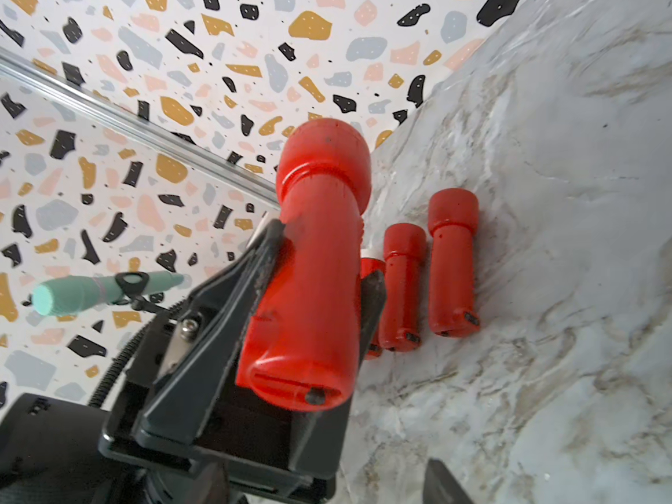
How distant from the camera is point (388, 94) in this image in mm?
615

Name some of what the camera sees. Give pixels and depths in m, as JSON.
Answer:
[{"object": "mint microphone", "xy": [95, 294], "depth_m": 0.486}, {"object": "marble table", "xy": [647, 216], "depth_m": 0.238}, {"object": "red flashlight", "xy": [318, 197], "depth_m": 0.154}]

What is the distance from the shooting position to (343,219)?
0.490 ft

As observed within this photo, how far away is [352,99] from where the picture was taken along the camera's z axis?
63.4cm

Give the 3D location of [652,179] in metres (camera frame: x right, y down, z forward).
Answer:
(0.192, -0.041, 0.244)

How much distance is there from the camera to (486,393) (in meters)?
0.291

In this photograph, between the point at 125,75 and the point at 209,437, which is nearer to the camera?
the point at 209,437

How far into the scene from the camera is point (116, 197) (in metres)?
0.729

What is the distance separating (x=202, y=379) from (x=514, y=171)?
318 mm

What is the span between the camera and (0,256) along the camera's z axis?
2.032 ft

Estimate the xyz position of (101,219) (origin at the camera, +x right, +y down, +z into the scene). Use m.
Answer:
(-0.433, -0.055, 0.706)

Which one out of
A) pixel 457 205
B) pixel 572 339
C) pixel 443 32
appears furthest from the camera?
pixel 443 32

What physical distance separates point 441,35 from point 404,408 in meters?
0.437

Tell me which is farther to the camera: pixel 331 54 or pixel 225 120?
pixel 225 120

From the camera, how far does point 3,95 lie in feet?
2.233

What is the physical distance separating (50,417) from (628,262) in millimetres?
330

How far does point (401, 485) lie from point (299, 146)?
0.939 feet

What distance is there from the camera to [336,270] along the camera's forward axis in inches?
5.13
